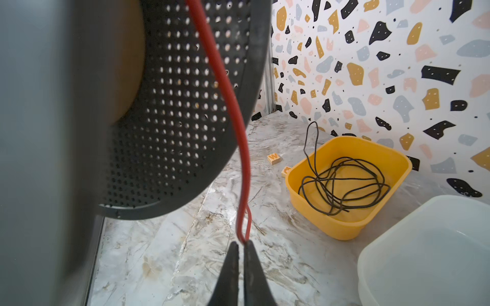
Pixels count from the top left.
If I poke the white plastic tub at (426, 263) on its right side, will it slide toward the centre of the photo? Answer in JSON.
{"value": "yes"}

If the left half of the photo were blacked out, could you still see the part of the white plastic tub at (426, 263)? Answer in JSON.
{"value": "yes"}

